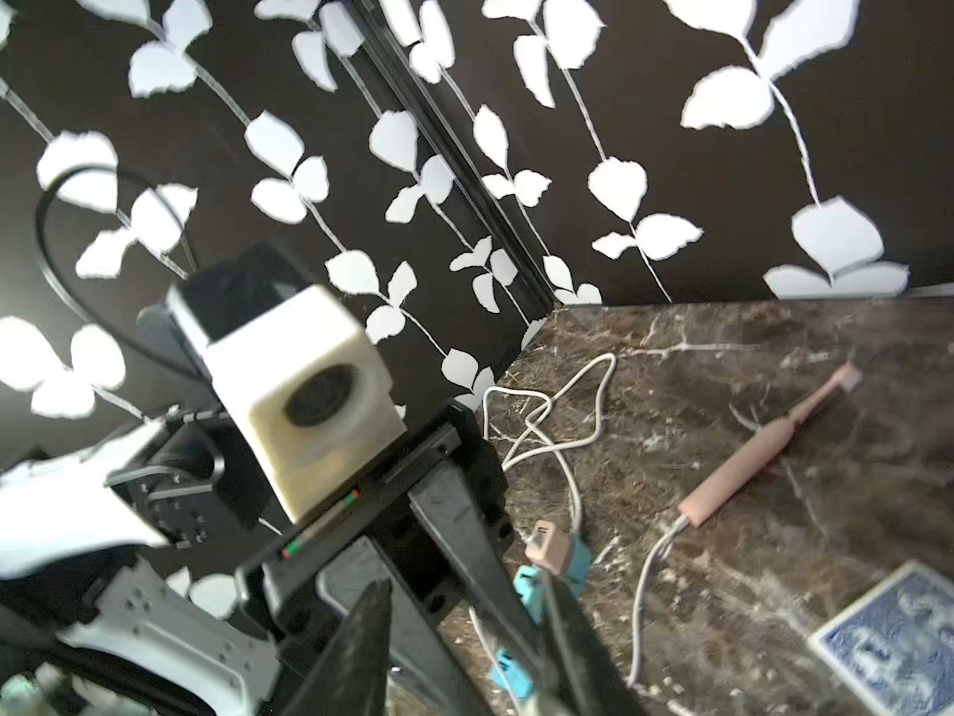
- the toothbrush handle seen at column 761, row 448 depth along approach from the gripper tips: 265 millimetres
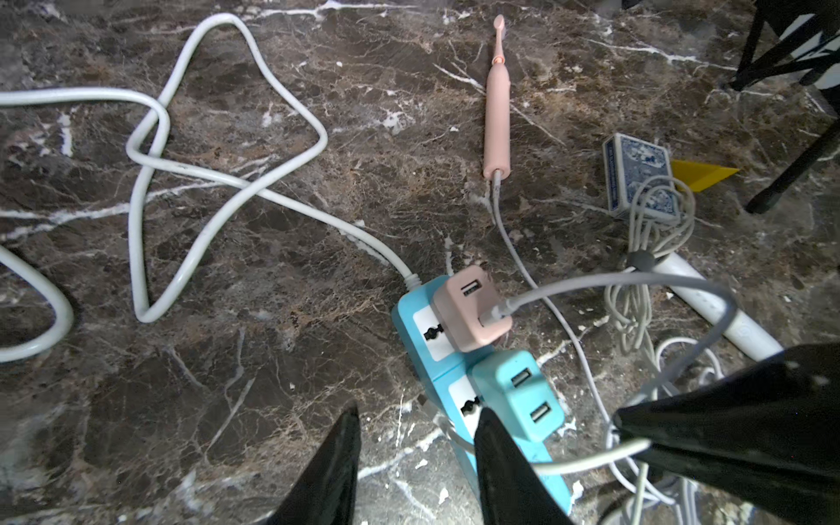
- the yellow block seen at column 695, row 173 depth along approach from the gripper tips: 260 millimetres
